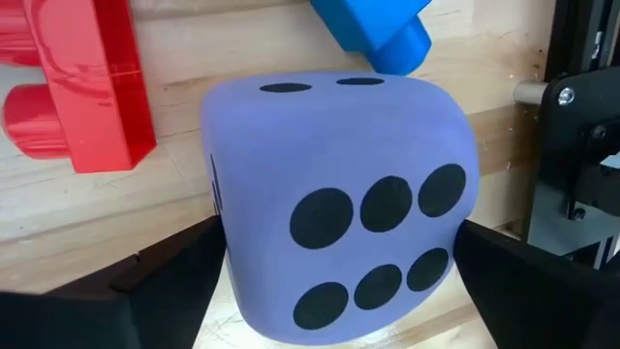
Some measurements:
> What horizontal direction, left or right, takes the red brick located at (83, 87) to the purple die in this picture?
right
> which way does the purple die move in the image to get to the red brick located at (83, 87), up or down?
up
> To put the blue brick located at (373, 35) where the red brick located at (83, 87) is, should it go right or left in the photo?
left
> Toward the purple die in the image: is the blue brick located at (373, 35) moved up or down?
down
